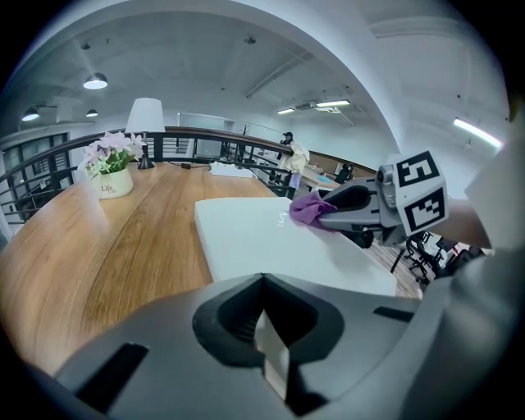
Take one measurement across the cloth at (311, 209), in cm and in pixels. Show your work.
Physical size: about 5.6 cm
Opposite edges: (304, 223), (319, 196)
Size in the image = sqrt((319 - 304)^2 + (223 - 196)^2) = 31 px
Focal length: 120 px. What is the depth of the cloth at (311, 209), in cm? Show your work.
Distance = focal length * physical size / size in the image = 120 * 5.6 / 31 = 21.7 cm
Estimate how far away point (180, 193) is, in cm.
35.8
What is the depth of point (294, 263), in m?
0.14
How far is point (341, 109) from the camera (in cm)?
286.7
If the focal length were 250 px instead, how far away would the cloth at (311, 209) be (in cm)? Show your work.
Distance = focal length * physical size / size in the image = 250 * 5.6 / 31 = 45.2 cm
